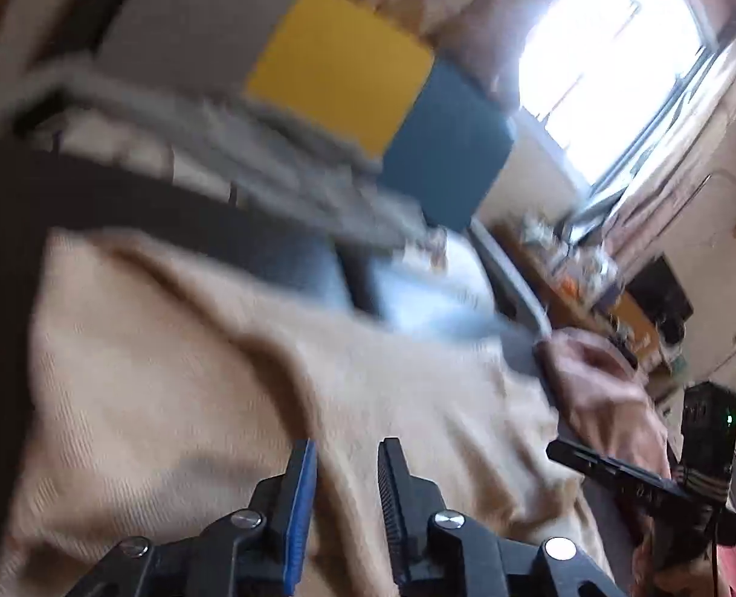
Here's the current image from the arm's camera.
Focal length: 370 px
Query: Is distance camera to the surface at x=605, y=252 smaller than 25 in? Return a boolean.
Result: false
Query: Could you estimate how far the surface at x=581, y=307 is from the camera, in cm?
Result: approx. 138.6 cm
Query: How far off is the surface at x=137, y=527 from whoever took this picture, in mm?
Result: approx. 95 mm
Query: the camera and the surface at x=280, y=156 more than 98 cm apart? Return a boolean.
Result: false
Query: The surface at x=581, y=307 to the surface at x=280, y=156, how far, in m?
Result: approx. 1.312 m
